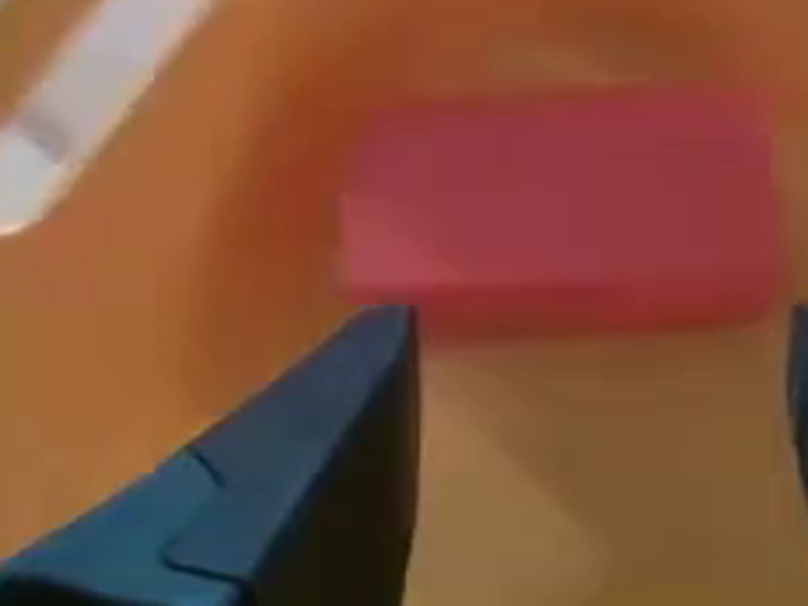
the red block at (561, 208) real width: 3 centimeters
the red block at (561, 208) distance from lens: 16 centimeters
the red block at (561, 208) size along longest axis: 6 centimeters
